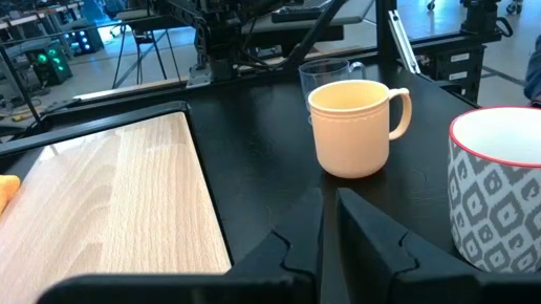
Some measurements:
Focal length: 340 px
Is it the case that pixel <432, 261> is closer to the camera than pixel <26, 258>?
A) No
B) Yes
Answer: B
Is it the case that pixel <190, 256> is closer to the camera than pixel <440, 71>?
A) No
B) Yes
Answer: B
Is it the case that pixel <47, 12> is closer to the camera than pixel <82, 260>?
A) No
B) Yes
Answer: A
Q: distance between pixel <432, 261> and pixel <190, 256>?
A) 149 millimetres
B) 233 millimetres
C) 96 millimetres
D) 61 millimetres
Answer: B
